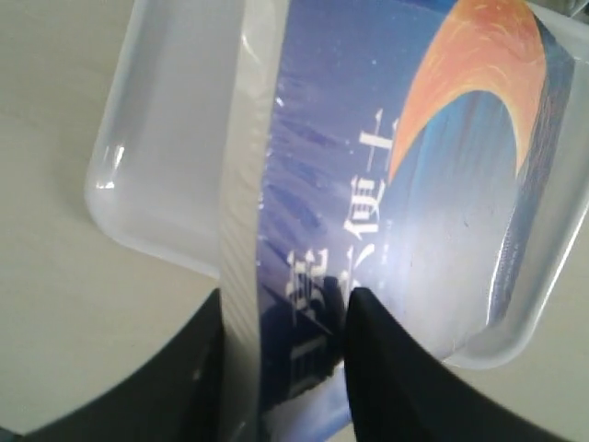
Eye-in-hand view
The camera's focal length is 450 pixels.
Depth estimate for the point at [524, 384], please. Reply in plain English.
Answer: 26.4 cm, roughly.
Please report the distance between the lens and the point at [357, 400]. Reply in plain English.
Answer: Somewhere near 9.9 cm.
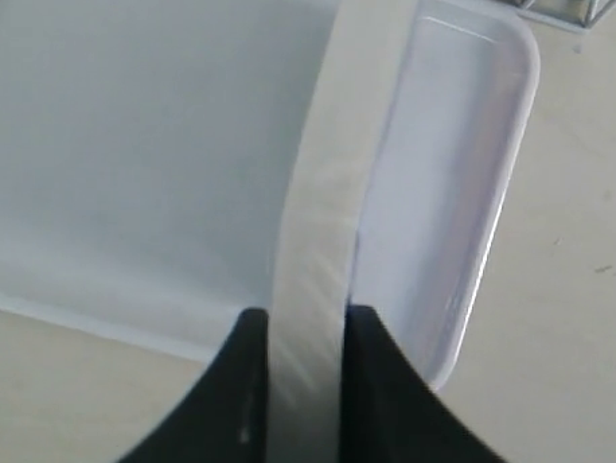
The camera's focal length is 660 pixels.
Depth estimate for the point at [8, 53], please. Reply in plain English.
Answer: 28.4 cm, roughly.
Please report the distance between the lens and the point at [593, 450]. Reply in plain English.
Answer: Somewhere near 32.6 cm.
